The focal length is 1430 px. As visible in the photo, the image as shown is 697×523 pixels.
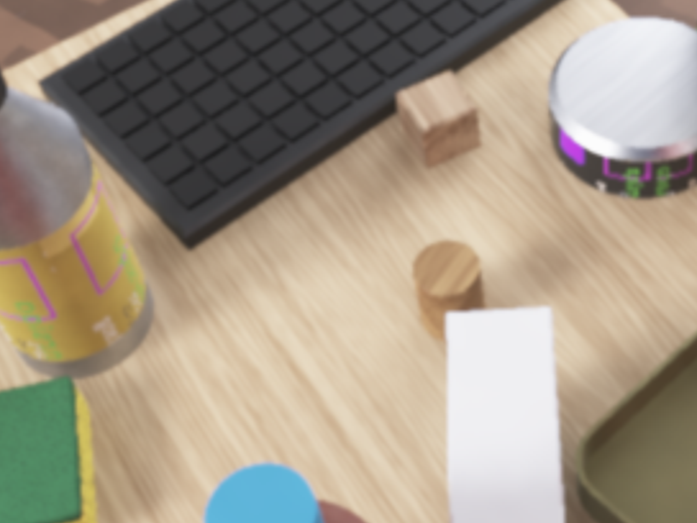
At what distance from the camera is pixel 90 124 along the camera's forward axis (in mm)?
684

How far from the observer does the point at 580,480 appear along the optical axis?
0.532 metres

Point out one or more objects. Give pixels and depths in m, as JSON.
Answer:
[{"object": "can", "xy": [644, 108], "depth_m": 0.614}, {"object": "cube", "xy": [439, 119], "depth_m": 0.637}]

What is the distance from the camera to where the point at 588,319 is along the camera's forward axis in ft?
1.958

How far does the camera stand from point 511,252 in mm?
623

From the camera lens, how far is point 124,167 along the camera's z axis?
665 millimetres

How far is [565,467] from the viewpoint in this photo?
0.558m
